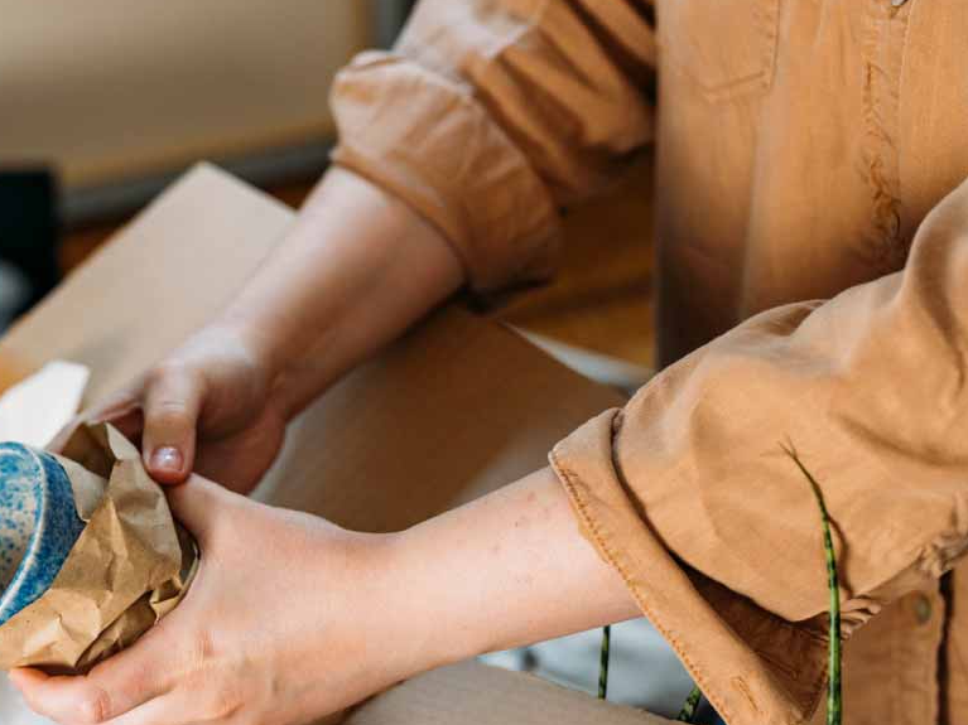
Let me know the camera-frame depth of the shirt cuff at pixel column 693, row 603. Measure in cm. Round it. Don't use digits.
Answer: Ninety-five centimetres.
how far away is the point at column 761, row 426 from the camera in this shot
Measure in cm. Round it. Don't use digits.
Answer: Ninety-three centimetres.
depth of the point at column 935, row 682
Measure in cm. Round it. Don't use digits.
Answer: One hundred thirteen centimetres.
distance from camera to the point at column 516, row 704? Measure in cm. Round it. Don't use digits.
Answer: One hundred six centimetres.
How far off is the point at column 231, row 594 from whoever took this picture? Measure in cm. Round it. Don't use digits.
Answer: One hundred three centimetres.
